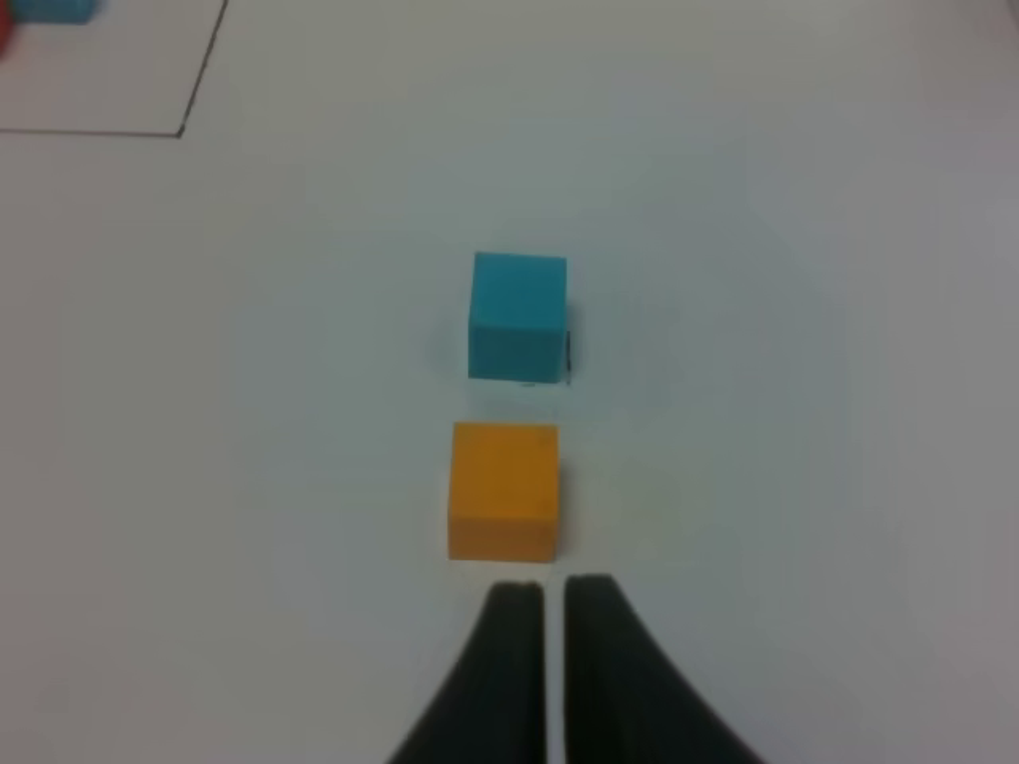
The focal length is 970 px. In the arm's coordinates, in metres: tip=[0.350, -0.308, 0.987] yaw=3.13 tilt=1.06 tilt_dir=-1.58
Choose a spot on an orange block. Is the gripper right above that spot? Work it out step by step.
Orange block: pixel (503, 476)
Spot straight below the gripper: below the picture
Error right in the picture: about 0.000 m
Error up in the picture: about 0.144 m
Picture right, in the arm's axes = (cos(yaw), sin(yaw)) = (cos(3.13), sin(3.13)) = (-1.000, 0.012)
Picture up, in the arm's axes = (-sin(yaw), cos(yaw)) = (-0.012, -1.000)
Move = error right * picture right + error up * picture up = 0.000 * (-1.000, 0.012) + 0.144 * (-0.012, -1.000) = (-0.002, -0.144) m
Target = tip + move = (0.350, -0.308) + (-0.002, -0.144) = (0.348, -0.452) m
Length of the move = sqrt((-0.002)^2 + (-0.144)^2) = 0.144 m
Lined up (within 0.02 m)? 0.144 >= 0.02, so no
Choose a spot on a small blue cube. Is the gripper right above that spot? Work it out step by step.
Small blue cube: pixel (518, 295)
Spot straight below the gripper: below the picture
Error right in the picture: about 0.007 m
Error up in the picture: about 0.233 m
Picture right, in the arm's axes = (cos(yaw), sin(yaw)) = (cos(3.13), sin(3.13)) = (-1.000, 0.012)
Picture up, in the arm's axes = (-sin(yaw), cos(yaw)) = (-0.012, -1.000)
Move = error right * picture right + error up * picture up = 0.007 * (-1.000, 0.012) + 0.233 * (-0.012, -1.000) = (-0.010, -0.233) m
Target = tip + move = (0.350, -0.308) + (-0.010, -0.233) = (0.340, -0.541) m
Length of the move = sqrt((-0.010)^2 + (-0.233)^2) = 0.233 m
Lined up (within 0.02 m)? 0.233 >= 0.02, so no
